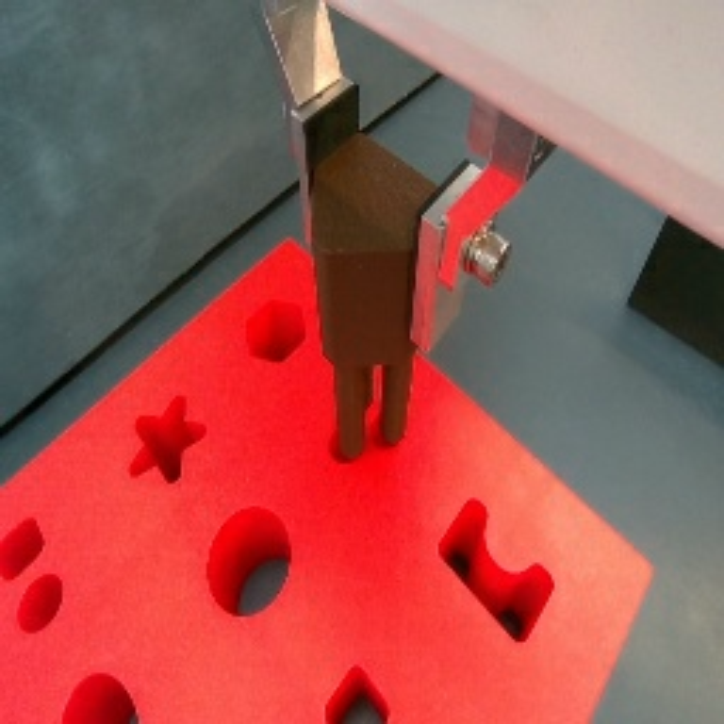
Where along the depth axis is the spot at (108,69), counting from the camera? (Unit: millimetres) 304mm.
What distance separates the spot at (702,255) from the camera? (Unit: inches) 10.0in.
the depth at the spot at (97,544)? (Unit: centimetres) 19.2cm.
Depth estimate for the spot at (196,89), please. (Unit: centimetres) 33.3cm.
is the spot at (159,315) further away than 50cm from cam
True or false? False.
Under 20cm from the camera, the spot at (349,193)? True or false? True.
